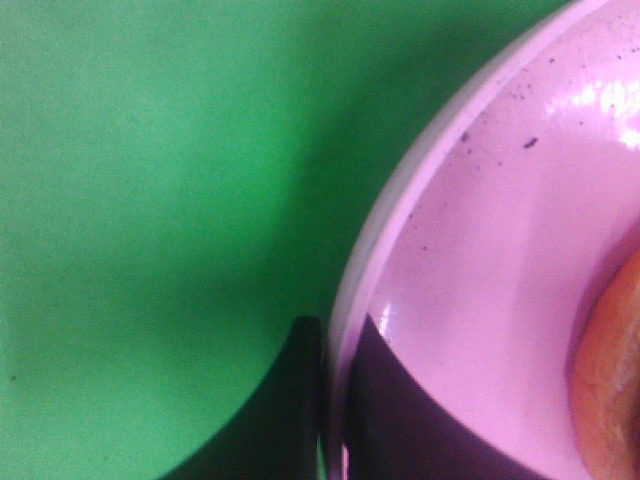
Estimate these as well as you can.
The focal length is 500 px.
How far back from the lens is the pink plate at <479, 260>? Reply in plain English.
5.0 inches from the camera.
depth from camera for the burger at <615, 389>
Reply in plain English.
Depth: 5.2 inches.
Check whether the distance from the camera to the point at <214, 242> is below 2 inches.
No.
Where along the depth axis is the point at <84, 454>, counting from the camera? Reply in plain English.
Depth: 4.8 inches.
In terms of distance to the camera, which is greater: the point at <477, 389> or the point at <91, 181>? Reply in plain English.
The point at <477, 389> lies farther out.
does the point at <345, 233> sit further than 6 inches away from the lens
No.
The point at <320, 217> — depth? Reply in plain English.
4.8 inches, roughly.
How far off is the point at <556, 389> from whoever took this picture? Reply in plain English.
5.6 inches or so.
